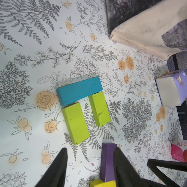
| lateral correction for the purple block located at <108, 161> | right |
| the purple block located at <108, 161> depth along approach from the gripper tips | 0.061 m |
